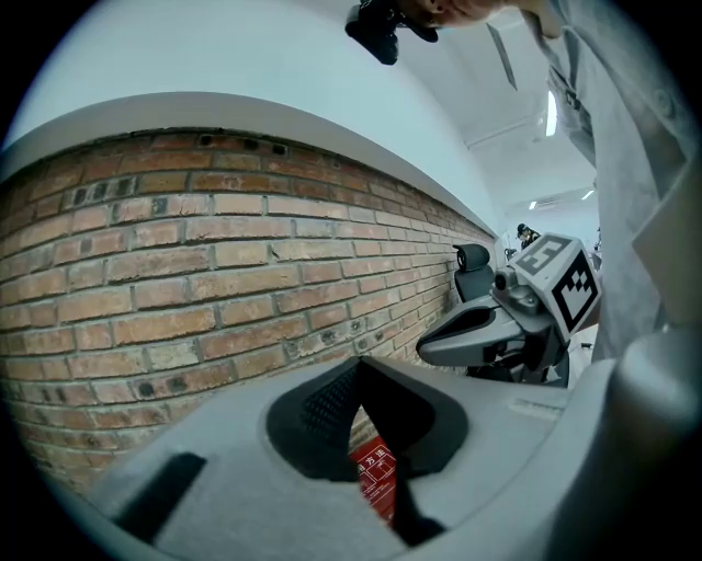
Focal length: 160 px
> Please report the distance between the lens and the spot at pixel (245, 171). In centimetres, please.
about 31.4 centimetres
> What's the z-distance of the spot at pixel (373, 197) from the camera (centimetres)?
about 57.9 centimetres
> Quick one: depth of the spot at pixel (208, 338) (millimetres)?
about 254 millimetres
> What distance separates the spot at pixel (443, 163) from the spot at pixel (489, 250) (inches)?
about 91.5 inches
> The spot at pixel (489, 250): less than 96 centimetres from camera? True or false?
false
